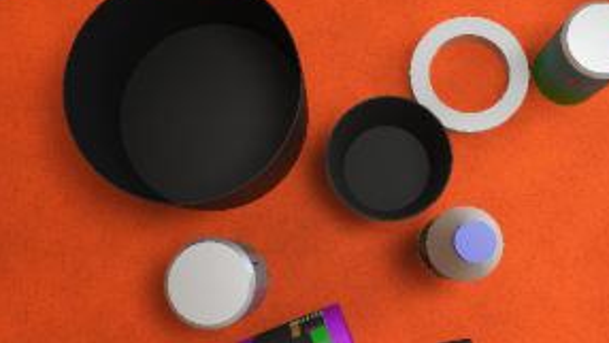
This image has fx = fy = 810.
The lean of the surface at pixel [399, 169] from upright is 90°.
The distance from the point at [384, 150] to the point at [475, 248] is 215 mm.
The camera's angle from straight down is 8°.
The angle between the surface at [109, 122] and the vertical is 3°.
